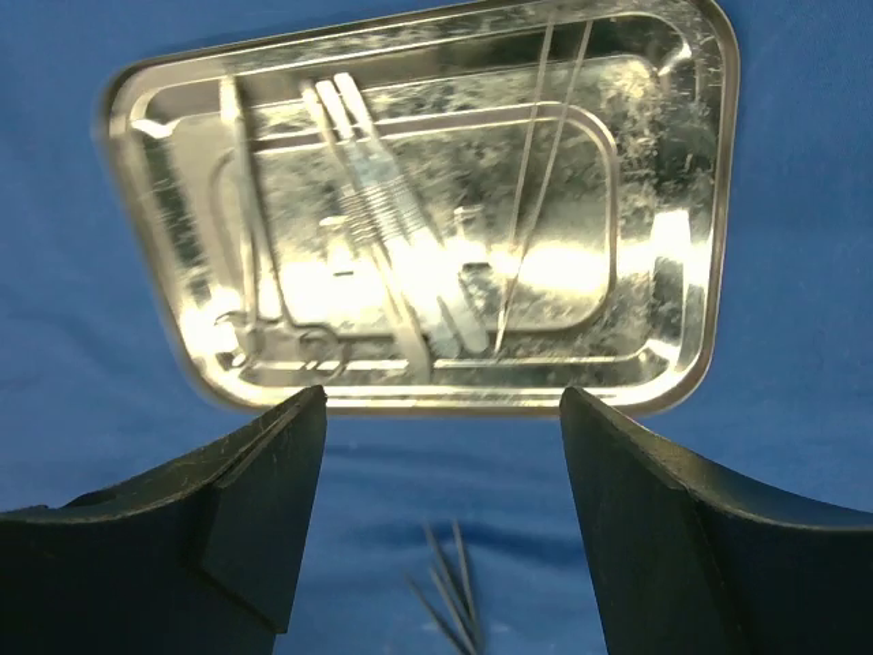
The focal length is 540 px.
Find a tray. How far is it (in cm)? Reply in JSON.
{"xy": [580, 280], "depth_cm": 21.9}
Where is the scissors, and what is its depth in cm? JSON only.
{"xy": [314, 344], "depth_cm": 25.7}
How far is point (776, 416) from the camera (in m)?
0.229
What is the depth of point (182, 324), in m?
0.266
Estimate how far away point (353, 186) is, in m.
0.219
